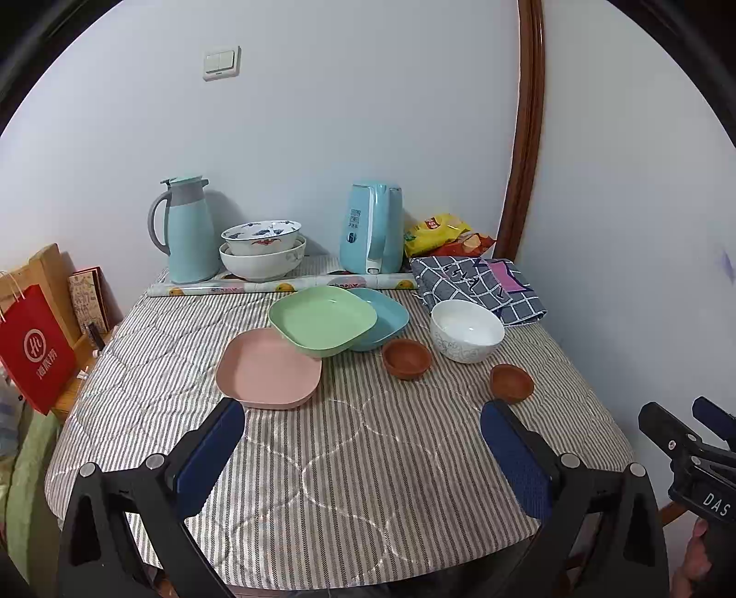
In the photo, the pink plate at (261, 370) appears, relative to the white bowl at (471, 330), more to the left.
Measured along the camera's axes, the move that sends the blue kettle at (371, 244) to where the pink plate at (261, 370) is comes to 16.0cm to the left, 21.7cm down and 14.8cm back.
